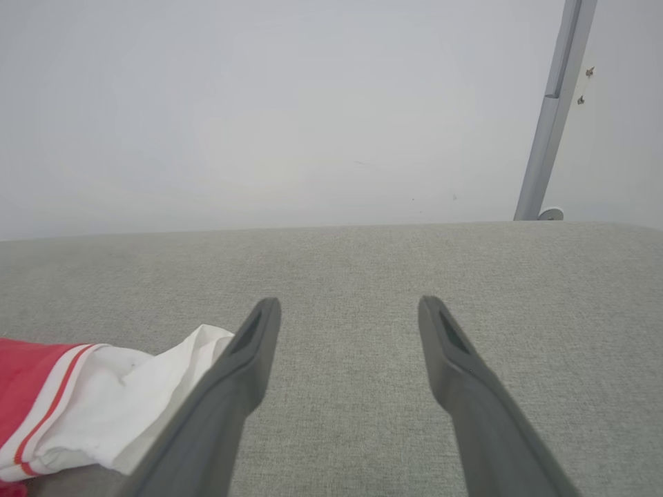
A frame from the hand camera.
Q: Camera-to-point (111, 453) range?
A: approximately 16.5 centimeters
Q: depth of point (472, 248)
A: approximately 34.5 centimeters
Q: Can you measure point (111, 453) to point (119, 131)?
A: approximately 48.7 centimeters
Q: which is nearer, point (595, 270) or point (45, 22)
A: point (595, 270)
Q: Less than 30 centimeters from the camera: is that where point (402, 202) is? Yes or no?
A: no
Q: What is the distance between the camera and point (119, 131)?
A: approximately 50.9 centimeters
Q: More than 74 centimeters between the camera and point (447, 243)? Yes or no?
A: no
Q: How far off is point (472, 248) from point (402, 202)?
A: approximately 21.7 centimeters
